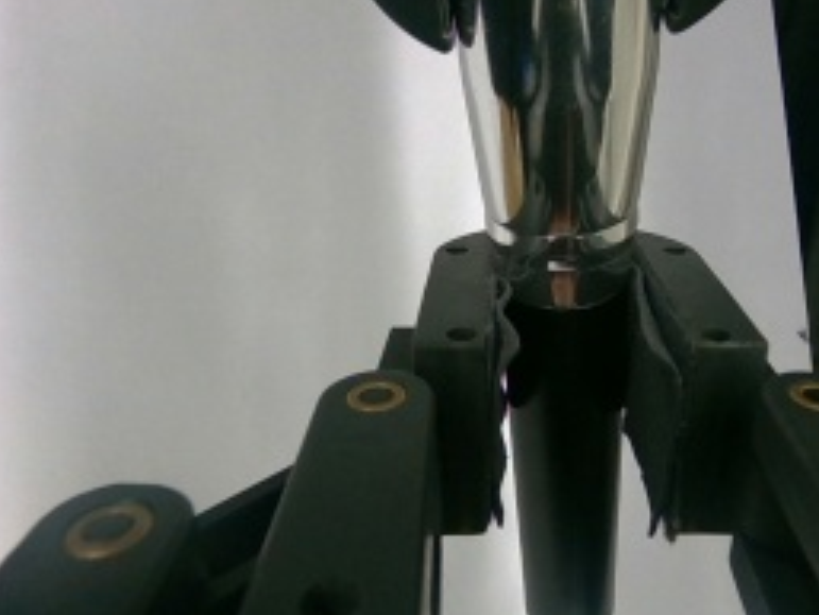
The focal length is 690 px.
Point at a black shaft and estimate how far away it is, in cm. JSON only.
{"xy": [565, 374], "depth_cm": 9.5}
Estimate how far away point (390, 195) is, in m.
0.180
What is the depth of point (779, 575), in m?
0.070
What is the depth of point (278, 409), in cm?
17.0
